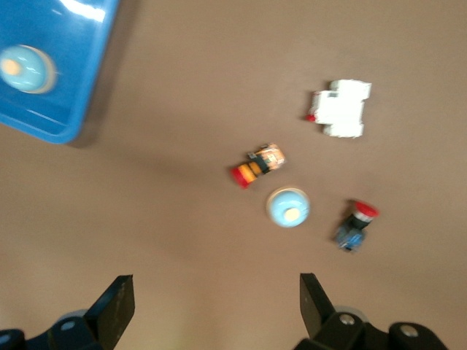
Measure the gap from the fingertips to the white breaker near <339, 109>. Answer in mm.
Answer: approximately 314 mm
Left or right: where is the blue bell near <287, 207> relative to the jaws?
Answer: right
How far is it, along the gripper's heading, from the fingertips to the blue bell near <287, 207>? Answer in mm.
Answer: approximately 262 mm
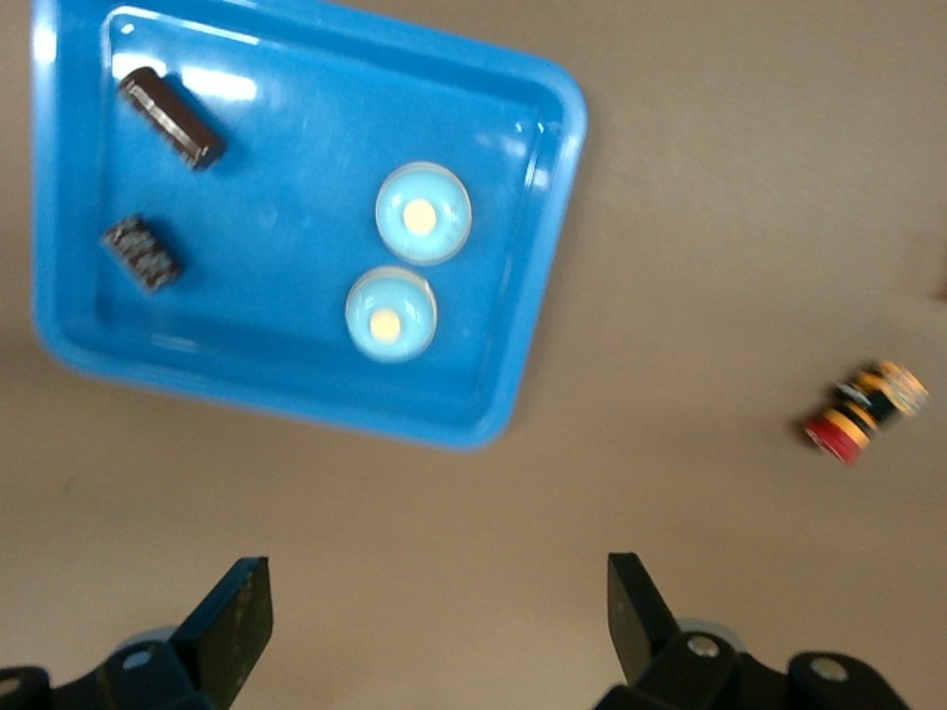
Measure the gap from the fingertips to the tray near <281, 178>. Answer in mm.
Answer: approximately 312 mm
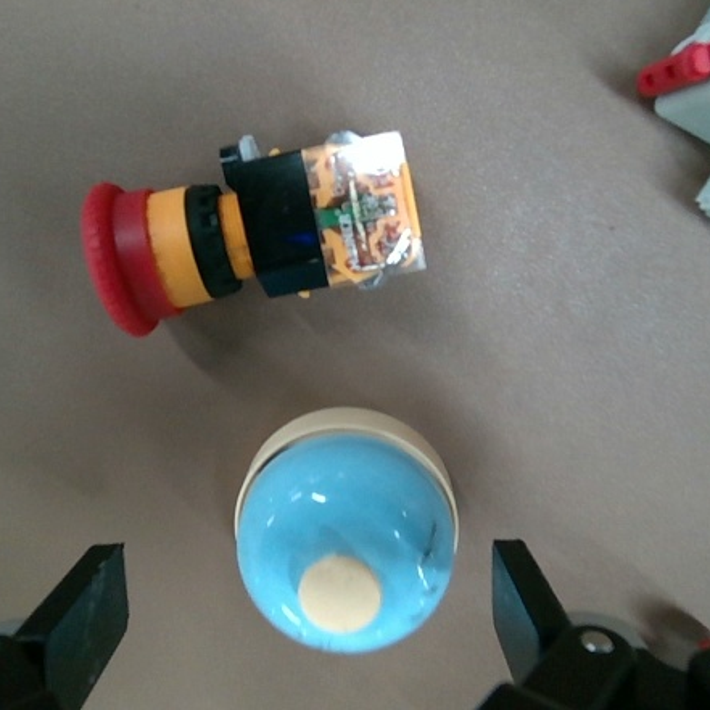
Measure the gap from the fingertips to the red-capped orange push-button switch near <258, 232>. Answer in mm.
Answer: approximately 85 mm
